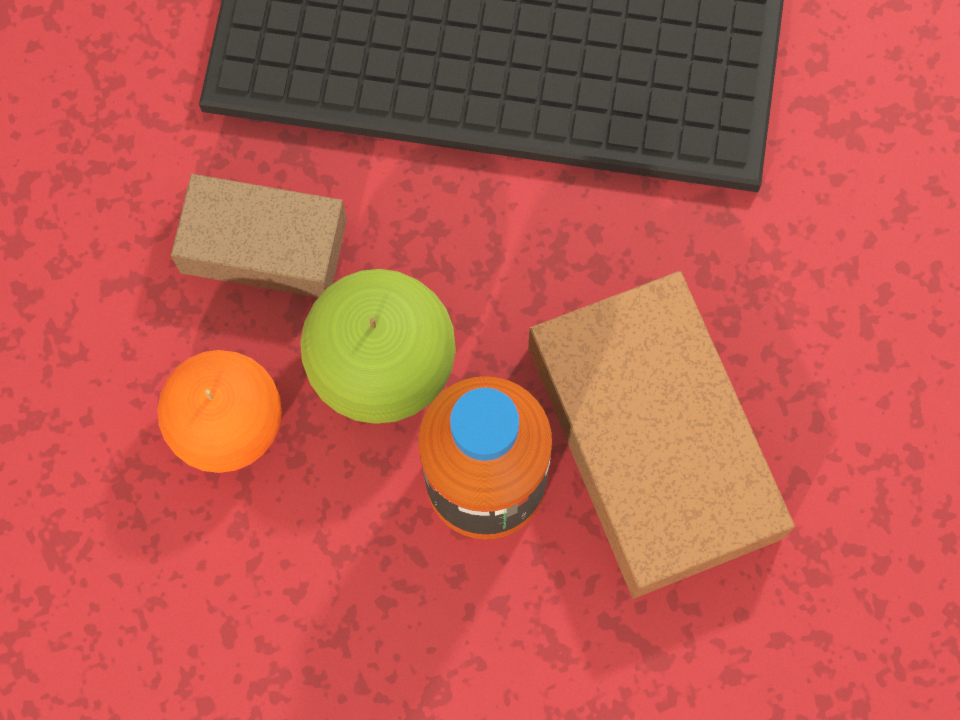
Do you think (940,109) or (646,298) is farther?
(940,109)

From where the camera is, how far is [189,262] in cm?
88.0

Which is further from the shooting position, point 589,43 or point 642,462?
point 589,43

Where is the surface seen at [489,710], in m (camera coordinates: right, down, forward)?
(0.005, 0.172, 0.841)

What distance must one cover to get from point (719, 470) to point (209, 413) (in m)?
0.248

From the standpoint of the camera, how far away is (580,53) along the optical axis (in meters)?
0.919

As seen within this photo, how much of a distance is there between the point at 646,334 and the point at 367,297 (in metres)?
0.140

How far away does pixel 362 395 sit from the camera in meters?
0.825

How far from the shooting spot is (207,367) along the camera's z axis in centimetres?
83.4

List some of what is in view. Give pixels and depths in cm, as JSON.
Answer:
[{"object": "bottle", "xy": [485, 456], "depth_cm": 74.8}]

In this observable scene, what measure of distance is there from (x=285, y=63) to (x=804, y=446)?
0.339 meters

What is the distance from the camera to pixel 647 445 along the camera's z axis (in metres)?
0.836

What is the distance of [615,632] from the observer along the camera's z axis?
0.851 meters

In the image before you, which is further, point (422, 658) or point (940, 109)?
point (940, 109)

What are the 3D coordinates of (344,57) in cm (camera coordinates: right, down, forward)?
(-7.2, -16.1, 91.6)

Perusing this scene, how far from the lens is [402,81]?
915mm

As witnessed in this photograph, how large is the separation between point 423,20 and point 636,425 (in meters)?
0.255

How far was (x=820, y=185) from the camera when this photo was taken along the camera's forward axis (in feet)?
2.995
